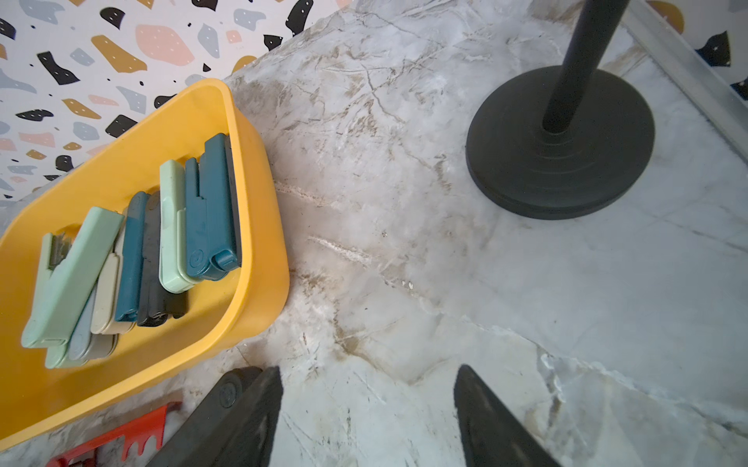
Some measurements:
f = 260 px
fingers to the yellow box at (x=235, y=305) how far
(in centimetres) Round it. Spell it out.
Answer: Eleven centimetres.
